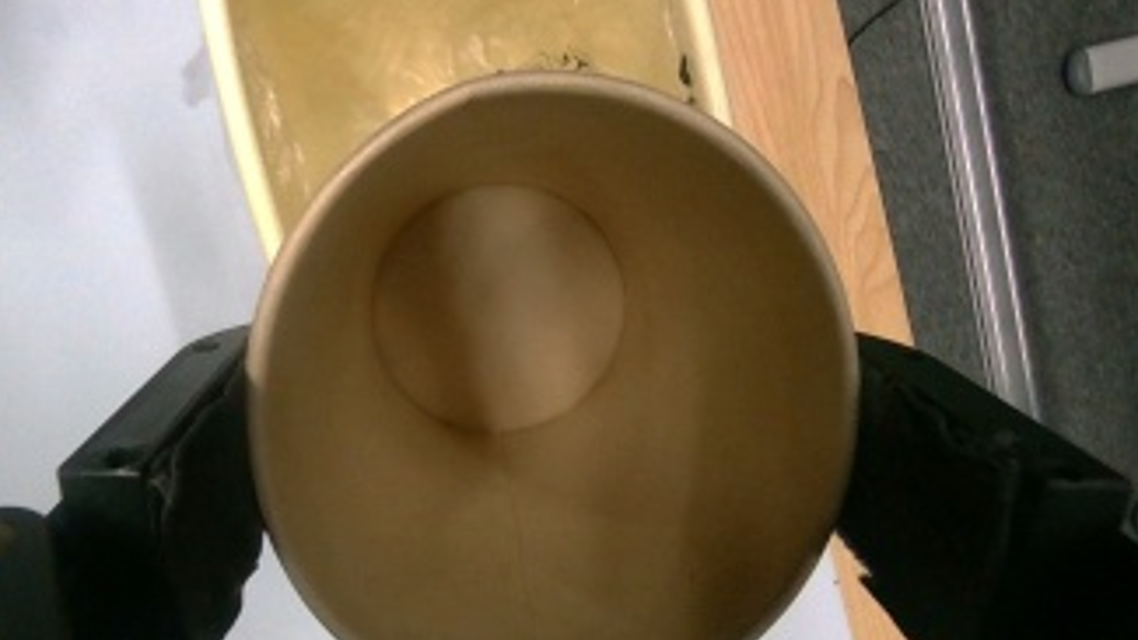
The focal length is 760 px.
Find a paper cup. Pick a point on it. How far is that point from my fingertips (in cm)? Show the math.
Where the fingertips would meet: pixel (528, 383), depth ≈ 11.2 cm
Paper cup: pixel (551, 393), depth ≈ 17.1 cm
Forward = object depth − fingertip depth = 17.1 − 11.2 = 5.9 cm
Right of the fingertips ≈ 1.0 cm
Down from the fingertips ≈ 0.6 cm
Total distance = √(forward² + right² + down²) = √(5.9² + 1.0² + 0.6²) = 6.0 cm
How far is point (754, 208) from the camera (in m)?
0.08
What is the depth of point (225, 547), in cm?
7.9
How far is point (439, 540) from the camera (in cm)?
11.8
